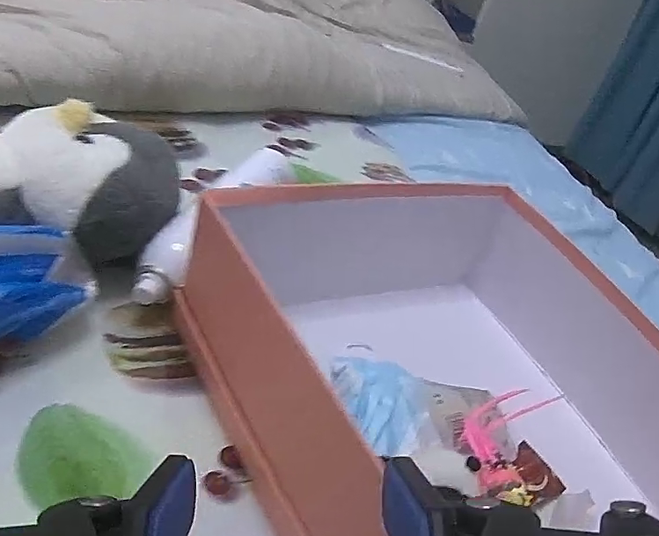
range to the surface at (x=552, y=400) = 55.9 cm
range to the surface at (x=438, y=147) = 92.4 cm
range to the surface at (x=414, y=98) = 96.4 cm
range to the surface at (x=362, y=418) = 45.6 cm
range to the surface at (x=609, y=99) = 241.5 cm
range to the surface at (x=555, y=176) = 100.1 cm
